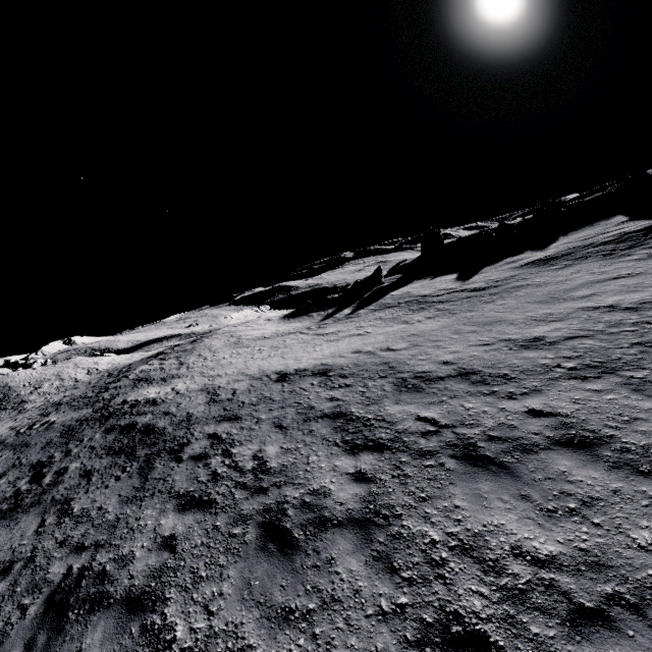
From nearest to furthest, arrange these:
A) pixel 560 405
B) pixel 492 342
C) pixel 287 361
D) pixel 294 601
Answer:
pixel 294 601 → pixel 560 405 → pixel 492 342 → pixel 287 361

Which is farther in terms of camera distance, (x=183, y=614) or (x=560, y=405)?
(x=560, y=405)

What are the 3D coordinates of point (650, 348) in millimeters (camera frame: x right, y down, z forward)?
(8211, 580, 8250)

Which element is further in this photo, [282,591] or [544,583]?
[282,591]

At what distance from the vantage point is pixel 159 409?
47.6ft

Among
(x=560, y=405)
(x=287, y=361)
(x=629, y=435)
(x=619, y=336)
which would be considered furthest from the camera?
(x=287, y=361)

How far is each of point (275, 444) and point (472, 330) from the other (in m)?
9.82

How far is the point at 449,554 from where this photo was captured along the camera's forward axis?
4770 mm

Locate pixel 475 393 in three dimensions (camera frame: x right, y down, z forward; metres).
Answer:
(4.00, 1.82, 8.73)

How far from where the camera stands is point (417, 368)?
11531 mm

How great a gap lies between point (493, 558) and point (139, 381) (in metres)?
21.2

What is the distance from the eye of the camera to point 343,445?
8156 mm

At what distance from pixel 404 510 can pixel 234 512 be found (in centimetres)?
364

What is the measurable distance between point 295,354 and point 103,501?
10976 mm

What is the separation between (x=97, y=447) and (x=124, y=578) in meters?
7.68

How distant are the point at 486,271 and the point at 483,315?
14369 millimetres

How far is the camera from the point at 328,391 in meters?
11.7

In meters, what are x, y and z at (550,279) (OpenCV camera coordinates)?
(12.81, -2.64, 18.59)

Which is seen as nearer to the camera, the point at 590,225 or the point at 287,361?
the point at 287,361

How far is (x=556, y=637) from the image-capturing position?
3543 mm

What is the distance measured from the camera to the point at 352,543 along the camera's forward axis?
17.8ft

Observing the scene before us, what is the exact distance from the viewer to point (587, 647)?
3387mm

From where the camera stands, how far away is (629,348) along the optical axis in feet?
28.2
